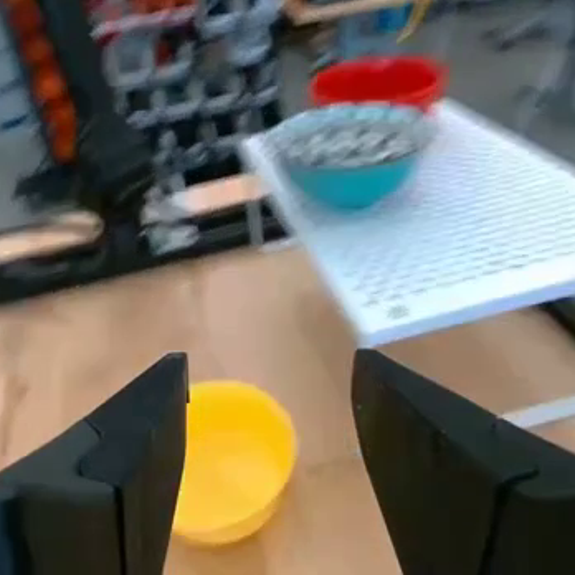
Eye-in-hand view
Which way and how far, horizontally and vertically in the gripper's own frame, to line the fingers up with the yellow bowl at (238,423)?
Right 0.8cm; down 19.3cm

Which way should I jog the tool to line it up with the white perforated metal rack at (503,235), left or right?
Right

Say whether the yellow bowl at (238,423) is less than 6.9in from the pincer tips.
Nope

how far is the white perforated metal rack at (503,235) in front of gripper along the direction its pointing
25.1cm

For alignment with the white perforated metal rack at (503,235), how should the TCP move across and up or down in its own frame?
Right 18.3cm; down 4.1cm

